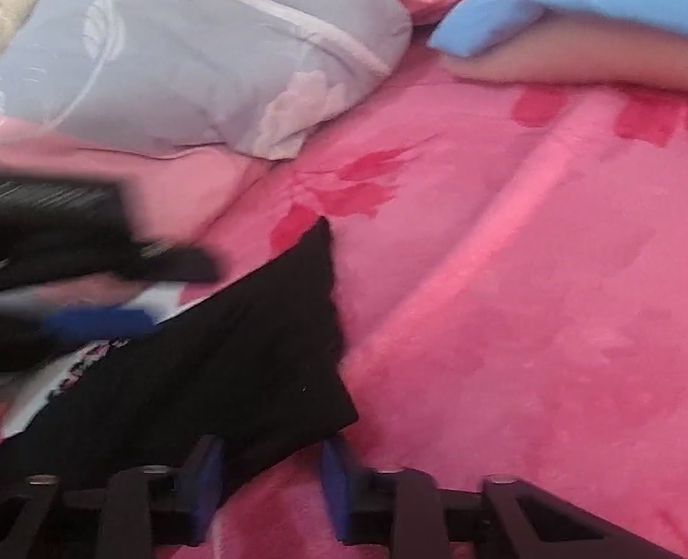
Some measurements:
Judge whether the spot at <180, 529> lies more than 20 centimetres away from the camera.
No.
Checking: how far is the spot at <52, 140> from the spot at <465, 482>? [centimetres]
Approx. 32.8 centimetres.
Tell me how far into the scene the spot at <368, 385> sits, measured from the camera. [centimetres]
Approx. 16.9 centimetres.
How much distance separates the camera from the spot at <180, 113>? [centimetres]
Approx. 34.1 centimetres.
